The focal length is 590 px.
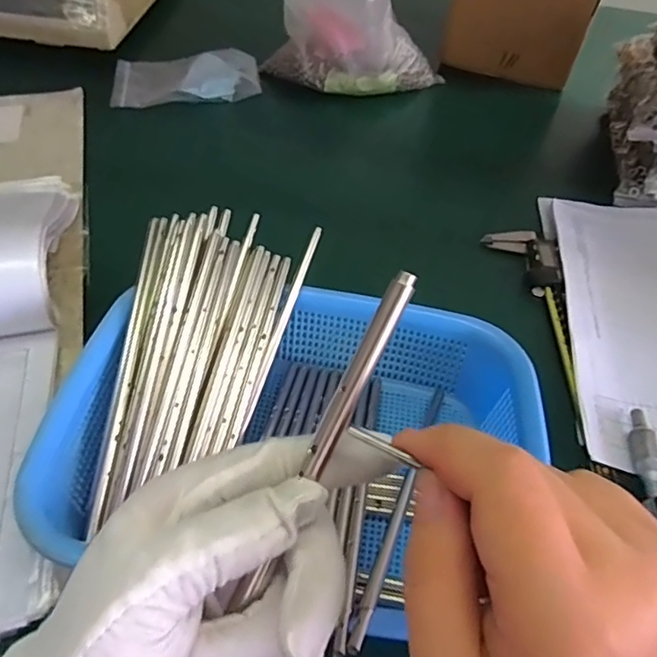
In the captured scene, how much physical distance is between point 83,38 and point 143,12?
0.115m

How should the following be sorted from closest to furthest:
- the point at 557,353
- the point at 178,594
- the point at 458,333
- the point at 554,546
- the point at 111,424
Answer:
1. the point at 554,546
2. the point at 178,594
3. the point at 111,424
4. the point at 458,333
5. the point at 557,353

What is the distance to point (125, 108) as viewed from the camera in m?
0.684

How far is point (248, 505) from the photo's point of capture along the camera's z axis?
19.3 centimetres

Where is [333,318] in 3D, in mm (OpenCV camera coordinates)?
(4, -8, 430)

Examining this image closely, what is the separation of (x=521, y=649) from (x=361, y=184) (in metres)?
0.686

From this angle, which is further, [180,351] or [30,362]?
[30,362]

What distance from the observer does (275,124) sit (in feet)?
2.424

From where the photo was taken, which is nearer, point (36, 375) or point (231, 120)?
point (36, 375)

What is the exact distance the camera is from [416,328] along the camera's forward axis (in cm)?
43.5

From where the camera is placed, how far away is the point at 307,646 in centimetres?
17.0

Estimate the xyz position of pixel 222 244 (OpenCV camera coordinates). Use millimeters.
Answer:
(-77, -62, 423)

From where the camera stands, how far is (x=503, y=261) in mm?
562

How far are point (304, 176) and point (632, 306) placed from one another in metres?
0.424

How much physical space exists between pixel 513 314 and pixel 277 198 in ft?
1.206

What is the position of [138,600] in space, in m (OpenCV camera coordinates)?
(-0.052, 0.073, 0.167)

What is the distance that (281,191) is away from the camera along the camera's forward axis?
0.768 m

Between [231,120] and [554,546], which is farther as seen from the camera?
[231,120]

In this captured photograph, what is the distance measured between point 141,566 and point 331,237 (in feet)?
2.145

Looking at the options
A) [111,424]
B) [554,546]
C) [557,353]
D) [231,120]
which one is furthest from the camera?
[231,120]

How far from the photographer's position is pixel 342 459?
0.669ft

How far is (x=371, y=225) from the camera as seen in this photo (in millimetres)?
790

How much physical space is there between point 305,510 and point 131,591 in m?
0.054
